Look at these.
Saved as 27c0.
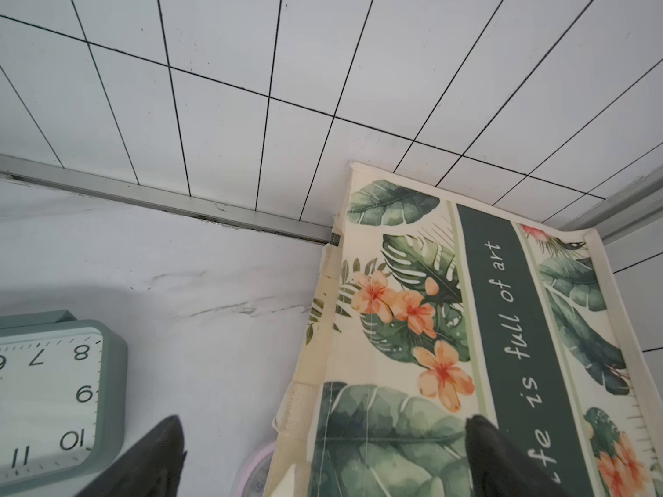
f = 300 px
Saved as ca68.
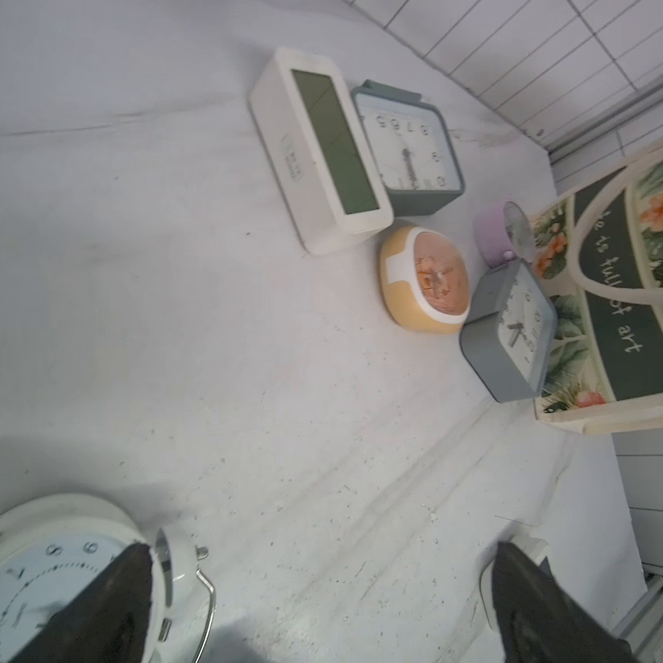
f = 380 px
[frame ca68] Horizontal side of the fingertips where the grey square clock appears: right
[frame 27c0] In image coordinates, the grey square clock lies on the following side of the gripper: left.
